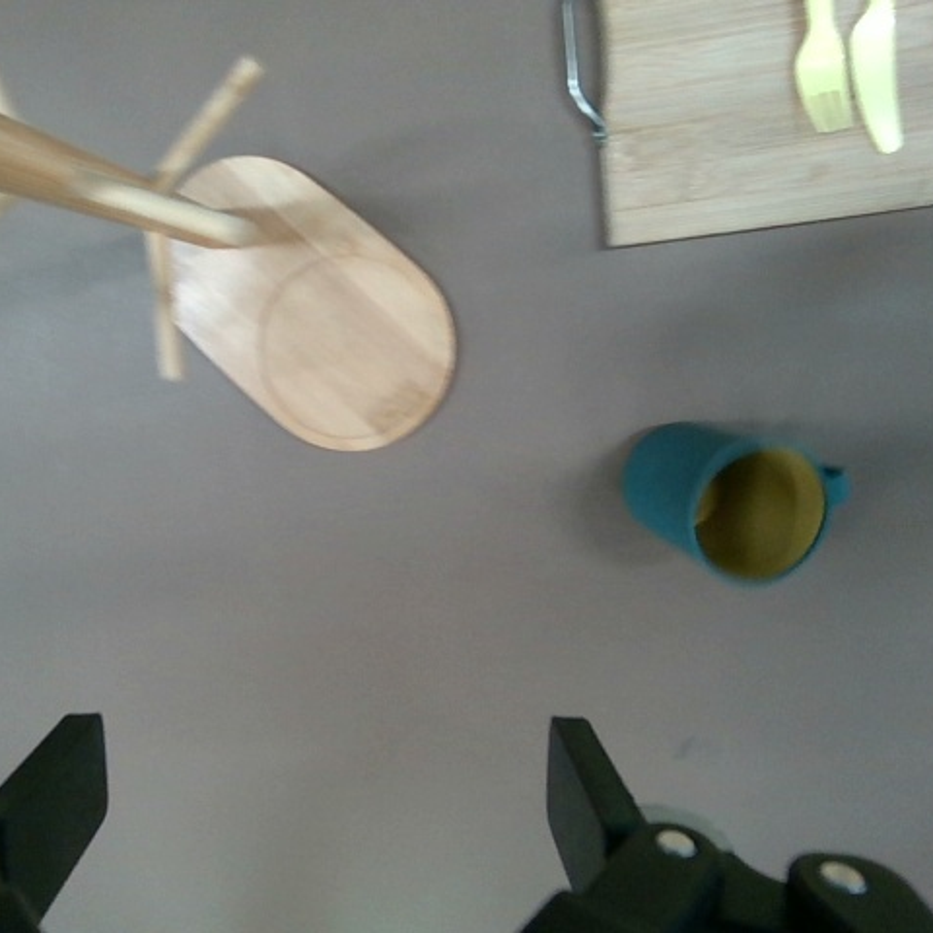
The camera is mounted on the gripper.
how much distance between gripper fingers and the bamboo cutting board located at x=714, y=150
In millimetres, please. ~440 millimetres
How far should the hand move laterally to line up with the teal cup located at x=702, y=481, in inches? right by 7.3 inches
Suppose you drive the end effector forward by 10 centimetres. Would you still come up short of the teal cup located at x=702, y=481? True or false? true
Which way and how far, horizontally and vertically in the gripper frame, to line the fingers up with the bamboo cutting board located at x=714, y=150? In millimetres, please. right by 214 millimetres / up by 231 millimetres
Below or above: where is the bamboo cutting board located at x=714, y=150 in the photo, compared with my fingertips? above
